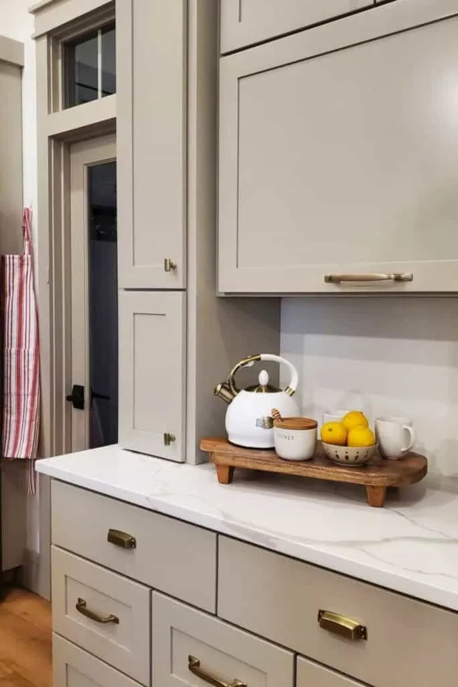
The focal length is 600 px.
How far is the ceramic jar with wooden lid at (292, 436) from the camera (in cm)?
148.2
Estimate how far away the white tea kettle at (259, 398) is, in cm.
159.9
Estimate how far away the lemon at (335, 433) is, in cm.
144.9
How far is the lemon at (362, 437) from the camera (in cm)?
142.4
